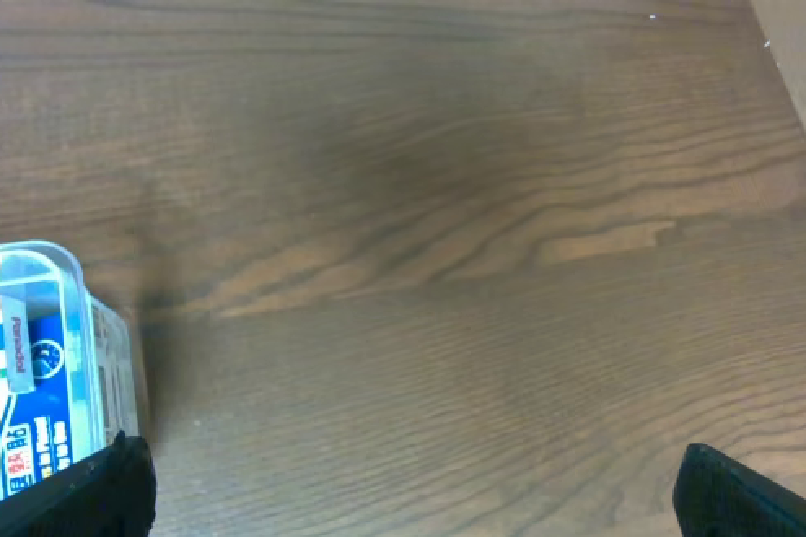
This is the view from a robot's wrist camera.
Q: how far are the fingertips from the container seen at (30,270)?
25 cm
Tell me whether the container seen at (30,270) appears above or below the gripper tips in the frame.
above
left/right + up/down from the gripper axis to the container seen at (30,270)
left: 19 cm and down: 3 cm
